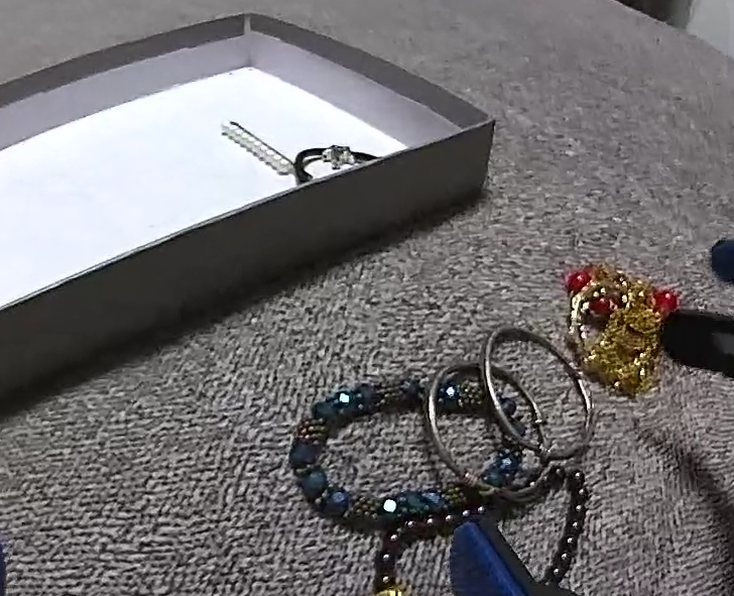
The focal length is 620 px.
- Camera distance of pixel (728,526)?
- Looks like 17.4 centimeters.
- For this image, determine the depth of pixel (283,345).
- Its depth is about 18.3 centimeters.
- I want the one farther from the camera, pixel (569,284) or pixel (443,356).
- Pixel (569,284) lies farther out.
